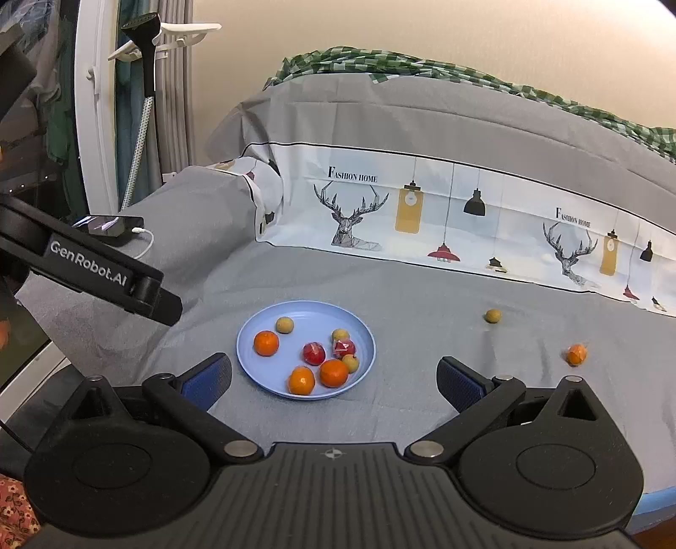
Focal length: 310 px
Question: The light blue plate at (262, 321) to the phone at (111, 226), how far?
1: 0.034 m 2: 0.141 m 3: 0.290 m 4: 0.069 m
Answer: 3: 0.290 m

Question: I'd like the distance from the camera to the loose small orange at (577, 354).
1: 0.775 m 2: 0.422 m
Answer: 2: 0.422 m

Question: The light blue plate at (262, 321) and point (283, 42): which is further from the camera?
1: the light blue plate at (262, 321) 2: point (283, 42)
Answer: 2: point (283, 42)

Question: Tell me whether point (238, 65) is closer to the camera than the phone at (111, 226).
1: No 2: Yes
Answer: 1: No

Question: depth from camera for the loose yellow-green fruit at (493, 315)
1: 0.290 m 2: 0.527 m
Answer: 2: 0.527 m

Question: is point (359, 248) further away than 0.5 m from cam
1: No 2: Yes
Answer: 2: Yes

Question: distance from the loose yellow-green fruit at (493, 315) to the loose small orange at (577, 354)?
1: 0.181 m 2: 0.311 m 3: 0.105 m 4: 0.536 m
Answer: 1: 0.181 m

